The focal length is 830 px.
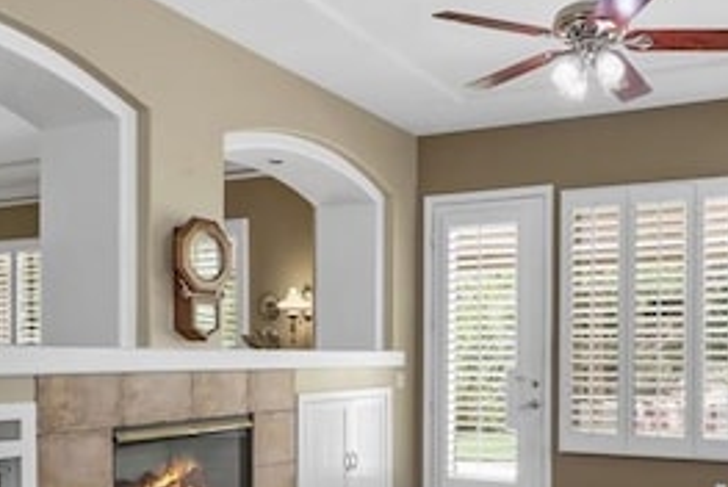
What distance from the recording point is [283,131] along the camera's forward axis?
16.9ft

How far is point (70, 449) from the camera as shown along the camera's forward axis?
367cm

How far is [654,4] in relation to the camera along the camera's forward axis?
13.3 feet

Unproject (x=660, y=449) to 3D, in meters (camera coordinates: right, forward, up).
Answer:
(1.95, 5.12, -1.35)

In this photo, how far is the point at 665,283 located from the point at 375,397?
83.7 inches

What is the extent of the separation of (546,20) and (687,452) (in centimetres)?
281

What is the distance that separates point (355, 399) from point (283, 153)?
5.45 ft

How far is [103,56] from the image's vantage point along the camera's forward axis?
4.03 meters

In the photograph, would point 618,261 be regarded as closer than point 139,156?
No

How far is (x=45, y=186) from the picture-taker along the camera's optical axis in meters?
4.38

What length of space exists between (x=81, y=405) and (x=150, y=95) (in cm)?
150

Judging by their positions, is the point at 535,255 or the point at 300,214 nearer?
the point at 535,255

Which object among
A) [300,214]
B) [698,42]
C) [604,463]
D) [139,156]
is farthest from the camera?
[300,214]

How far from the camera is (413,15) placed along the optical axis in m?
4.31

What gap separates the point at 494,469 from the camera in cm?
577

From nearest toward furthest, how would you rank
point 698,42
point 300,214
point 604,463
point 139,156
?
point 698,42, point 139,156, point 604,463, point 300,214

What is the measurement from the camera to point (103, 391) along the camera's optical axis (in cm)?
383

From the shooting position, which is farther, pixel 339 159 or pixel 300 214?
pixel 300 214

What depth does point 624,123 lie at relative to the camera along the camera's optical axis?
5627 millimetres

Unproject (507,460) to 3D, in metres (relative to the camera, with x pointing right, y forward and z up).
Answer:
(1.04, 5.72, -1.56)

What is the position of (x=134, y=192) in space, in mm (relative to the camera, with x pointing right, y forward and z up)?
(-1065, 4212, 218)

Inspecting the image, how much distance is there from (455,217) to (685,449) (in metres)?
2.36

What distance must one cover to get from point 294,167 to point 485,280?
155 centimetres
